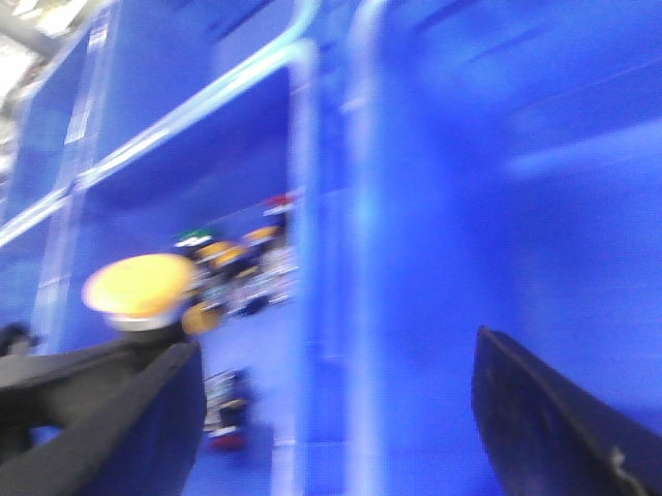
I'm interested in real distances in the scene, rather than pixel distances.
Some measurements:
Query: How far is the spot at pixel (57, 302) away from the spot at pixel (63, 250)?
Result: 6 cm
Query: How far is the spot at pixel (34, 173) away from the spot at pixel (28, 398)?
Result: 92 cm
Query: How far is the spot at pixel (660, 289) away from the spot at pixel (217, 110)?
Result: 34 cm
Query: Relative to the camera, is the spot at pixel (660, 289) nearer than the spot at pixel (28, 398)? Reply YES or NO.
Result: NO
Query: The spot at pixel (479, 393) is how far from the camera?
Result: 11 cm
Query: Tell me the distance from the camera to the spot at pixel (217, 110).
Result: 42 cm
